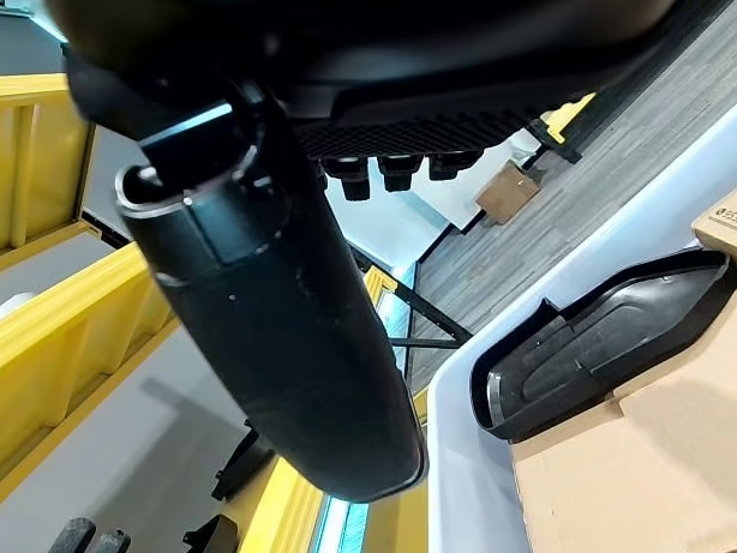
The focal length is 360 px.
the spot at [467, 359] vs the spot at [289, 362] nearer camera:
spot at [289, 362]
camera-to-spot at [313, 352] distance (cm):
6.1
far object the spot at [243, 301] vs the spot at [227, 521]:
spot at [227, 521]
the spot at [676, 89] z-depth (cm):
132.3
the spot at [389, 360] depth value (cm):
7.5
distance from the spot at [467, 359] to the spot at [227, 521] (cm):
42.6
